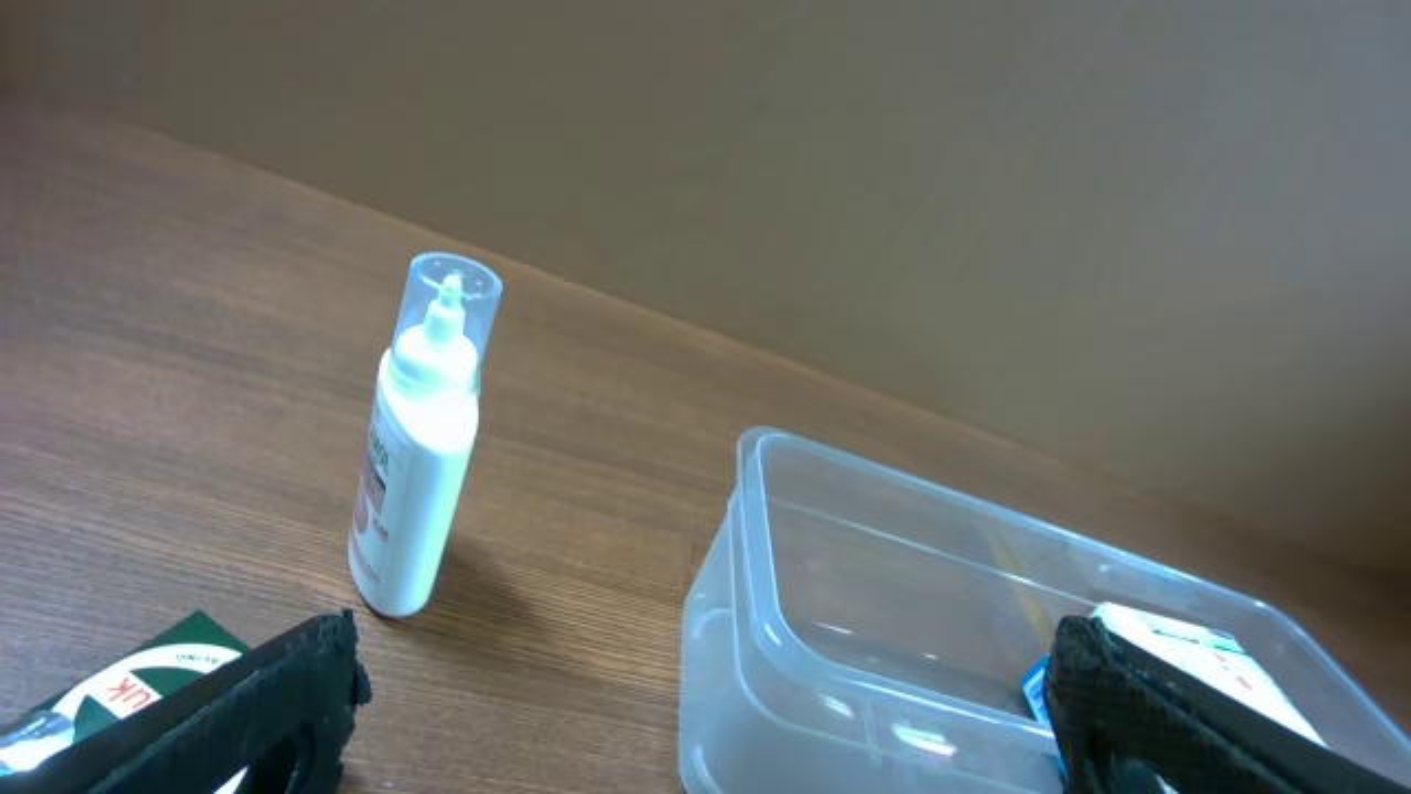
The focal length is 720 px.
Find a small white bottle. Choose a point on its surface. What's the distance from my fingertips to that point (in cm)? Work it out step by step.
Where the fingertips would meet: at (701, 652), depth ≈ 9.5 cm
Small white bottle: at (424, 426), depth ≈ 23.5 cm
Forward = object depth − fingertip depth = 23.5 − 9.5 = 14.0 cm
Right of the fingertips ≈ -9.3 cm
Down from the fingertips ≈ -2.5 cm
Distance = √(forward² + right² + down²) = √(14.0² + (-9.3)² + (-2.5)²) = 17.0 cm
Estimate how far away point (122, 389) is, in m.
0.319
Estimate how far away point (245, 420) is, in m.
0.334
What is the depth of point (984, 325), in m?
0.635
